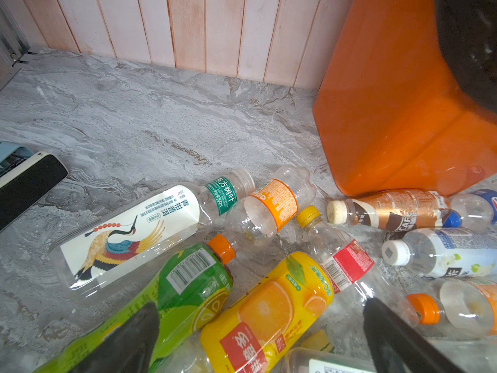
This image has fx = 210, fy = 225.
> Does the ray from the fingers go within 2 inches of the yellow orange-juice bottle at (269, 310)?
no
